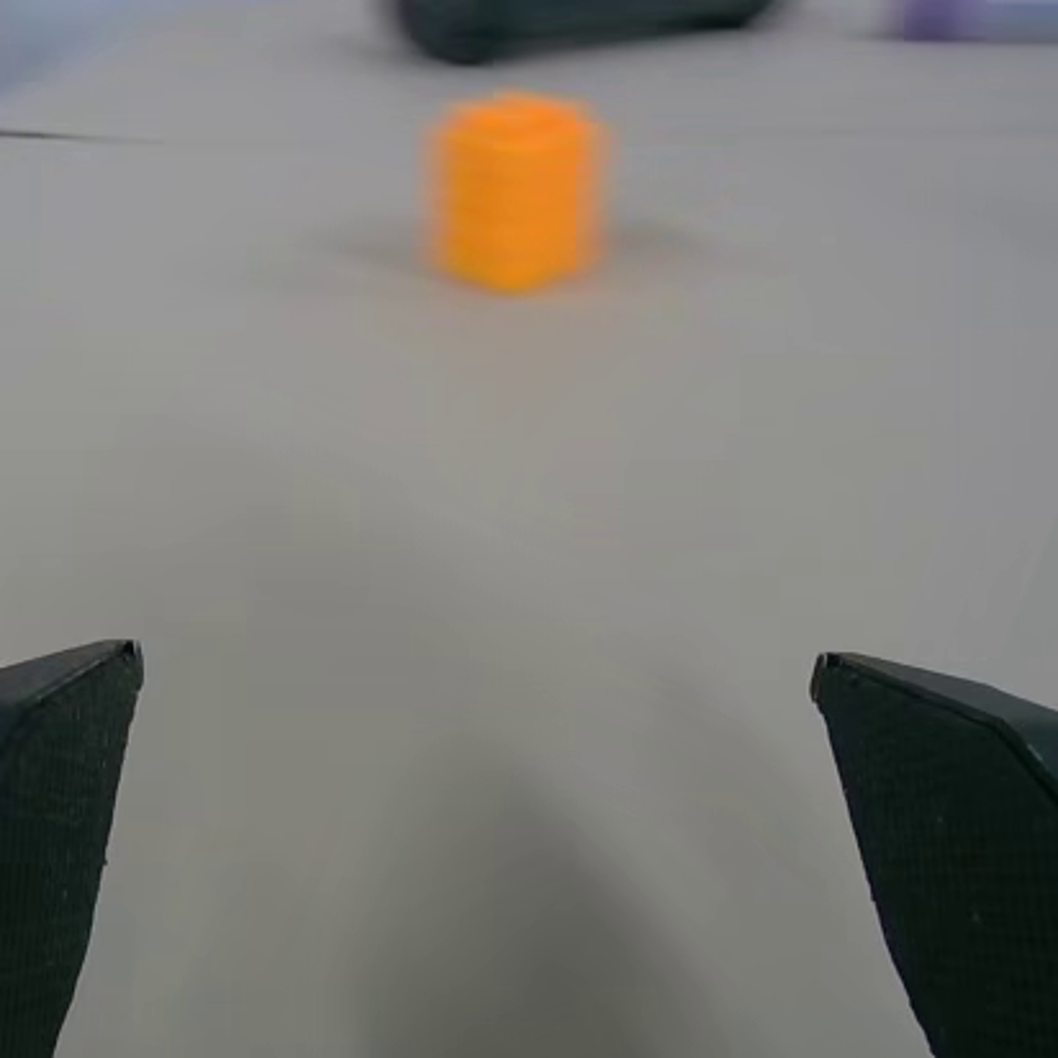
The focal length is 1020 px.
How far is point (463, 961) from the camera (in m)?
0.120
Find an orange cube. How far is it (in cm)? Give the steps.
Pixel: (514, 186)
Edges: (516, 93), (516, 291)
Size in the image = 291 - 93 = 198 px
True size ≈ 5.1 cm
Distance from the camera = focal length * true size / size in the image = 1020 * 5.1 / 198 = 26.3 cm
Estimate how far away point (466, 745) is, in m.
0.143
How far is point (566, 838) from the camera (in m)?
0.131
